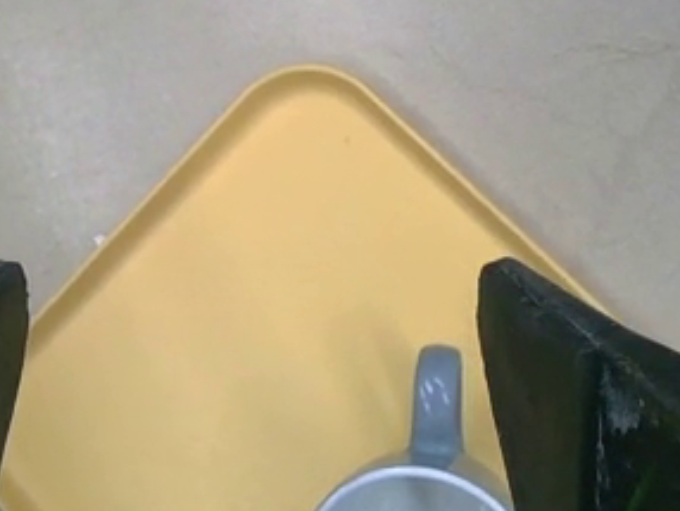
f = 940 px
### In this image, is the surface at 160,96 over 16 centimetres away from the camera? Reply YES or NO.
YES

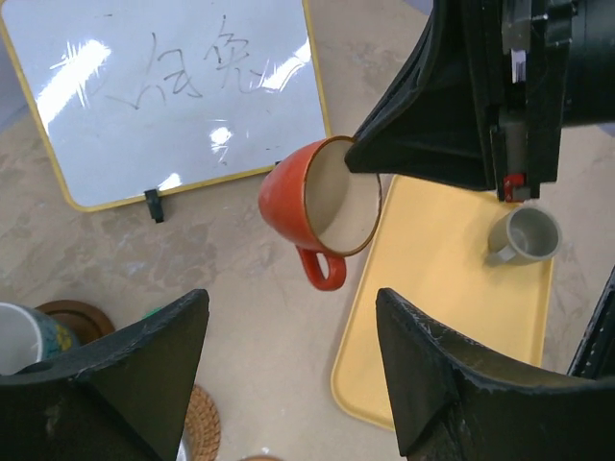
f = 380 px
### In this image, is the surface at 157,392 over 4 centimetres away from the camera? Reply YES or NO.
YES

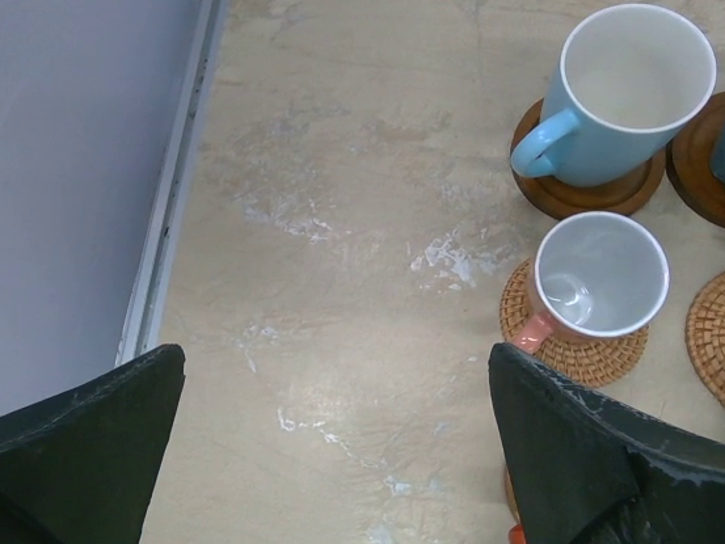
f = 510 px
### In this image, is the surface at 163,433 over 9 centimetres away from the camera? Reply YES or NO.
YES

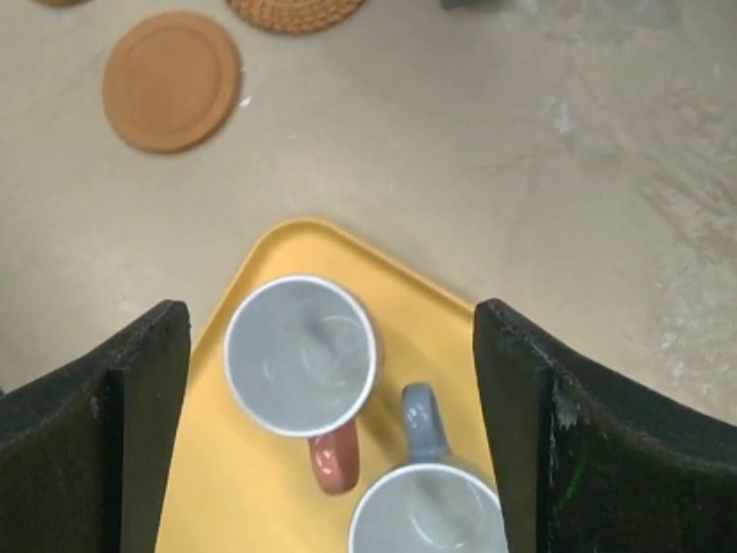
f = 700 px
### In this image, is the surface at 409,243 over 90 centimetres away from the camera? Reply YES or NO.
NO

